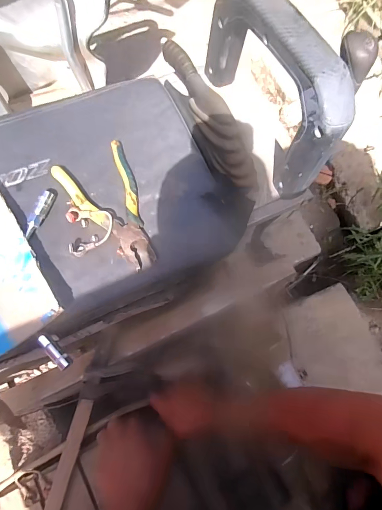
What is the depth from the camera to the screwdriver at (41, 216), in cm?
44.0
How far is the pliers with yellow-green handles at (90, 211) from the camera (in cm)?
44.6
